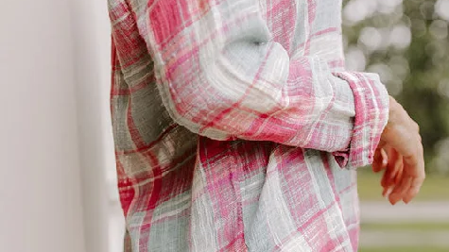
camera-to-shirt cuff distance	1.4 meters
lens-to-spot at (208, 16) distance	1.3 meters
lens-to-spot at (231, 100) distance	1.3 meters
depth at the spot at (207, 167)	1.4 meters
distance from the spot at (204, 188) to the shirt cuff at (365, 118)	0.2 meters
distance from camera to the spot at (204, 188)	1.4 meters
the spot at (231, 100)–the spot at (208, 16) distance	0.1 meters
